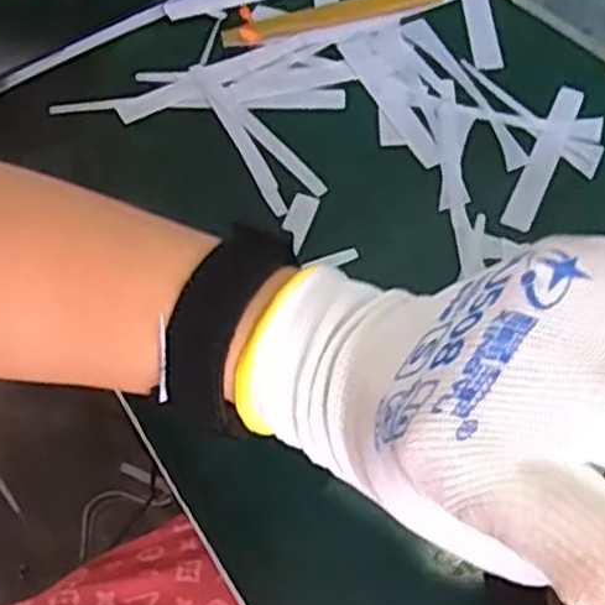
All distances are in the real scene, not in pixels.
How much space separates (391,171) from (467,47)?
0.326 feet

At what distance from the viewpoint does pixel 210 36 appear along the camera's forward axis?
0.484m

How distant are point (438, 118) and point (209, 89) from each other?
12.7cm

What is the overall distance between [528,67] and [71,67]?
0.859 ft

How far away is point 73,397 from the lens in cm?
122.8

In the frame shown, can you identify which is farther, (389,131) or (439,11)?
(439,11)

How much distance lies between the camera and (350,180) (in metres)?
0.432

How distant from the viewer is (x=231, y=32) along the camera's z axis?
48.6 cm

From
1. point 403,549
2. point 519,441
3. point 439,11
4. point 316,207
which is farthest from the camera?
point 439,11

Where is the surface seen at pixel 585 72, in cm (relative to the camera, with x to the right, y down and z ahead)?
(15.6, -12.4, 46.1)

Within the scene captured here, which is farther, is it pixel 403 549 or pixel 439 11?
pixel 439 11

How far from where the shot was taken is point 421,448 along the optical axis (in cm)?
16.5

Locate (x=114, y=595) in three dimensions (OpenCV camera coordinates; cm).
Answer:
(-13.0, 20.3, 52.7)

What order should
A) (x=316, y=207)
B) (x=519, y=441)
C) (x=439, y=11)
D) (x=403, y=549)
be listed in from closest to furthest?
1. (x=519, y=441)
2. (x=403, y=549)
3. (x=316, y=207)
4. (x=439, y=11)

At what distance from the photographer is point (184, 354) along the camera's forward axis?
0.818 feet

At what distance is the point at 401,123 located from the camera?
45.1 centimetres

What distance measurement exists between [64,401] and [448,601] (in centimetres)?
100.1

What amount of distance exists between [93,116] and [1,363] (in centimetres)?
22.7

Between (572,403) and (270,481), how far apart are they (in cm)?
19.9

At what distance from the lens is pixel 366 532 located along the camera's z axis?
338 millimetres

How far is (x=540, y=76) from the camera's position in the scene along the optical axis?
463 millimetres

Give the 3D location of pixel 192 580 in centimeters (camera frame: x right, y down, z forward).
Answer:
(-7.9, 19.9, 54.5)

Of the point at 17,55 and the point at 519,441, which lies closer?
the point at 519,441
